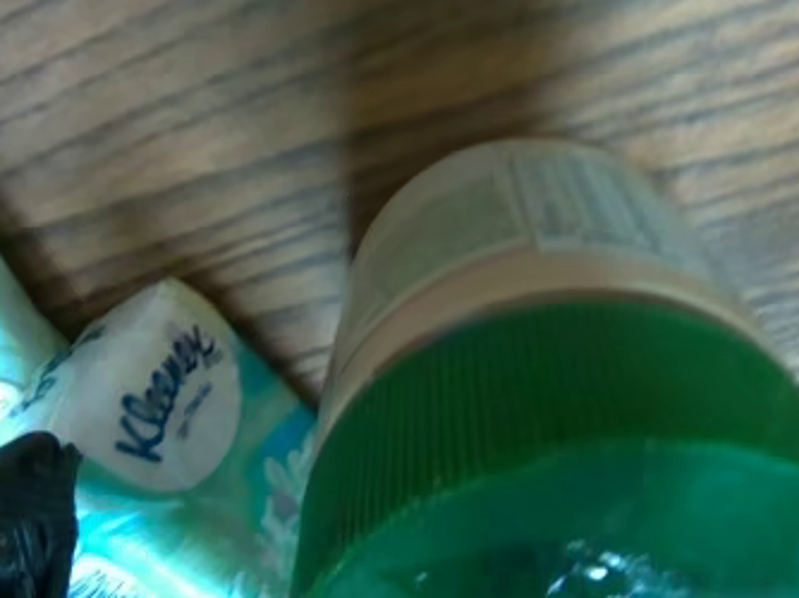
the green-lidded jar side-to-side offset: right by 9 mm
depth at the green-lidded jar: 65 mm
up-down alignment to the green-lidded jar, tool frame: up by 23 mm
